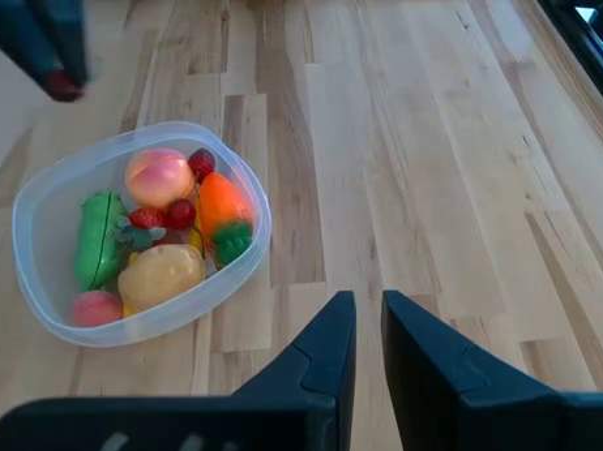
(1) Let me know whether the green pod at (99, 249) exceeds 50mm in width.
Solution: Nope
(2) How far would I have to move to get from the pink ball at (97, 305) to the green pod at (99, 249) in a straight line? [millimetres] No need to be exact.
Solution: 45mm
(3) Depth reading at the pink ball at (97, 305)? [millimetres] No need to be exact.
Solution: 287mm
